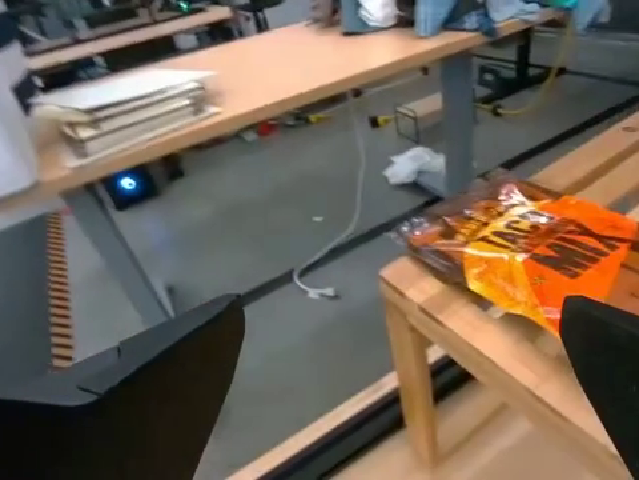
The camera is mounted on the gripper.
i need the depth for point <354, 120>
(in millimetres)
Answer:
2946 mm
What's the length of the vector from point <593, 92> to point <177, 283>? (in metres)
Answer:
2.632 m
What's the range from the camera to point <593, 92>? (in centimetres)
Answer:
254.4 cm
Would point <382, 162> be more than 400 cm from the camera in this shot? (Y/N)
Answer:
N
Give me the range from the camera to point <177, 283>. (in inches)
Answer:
73.3 in
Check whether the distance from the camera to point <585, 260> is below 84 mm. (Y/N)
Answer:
N
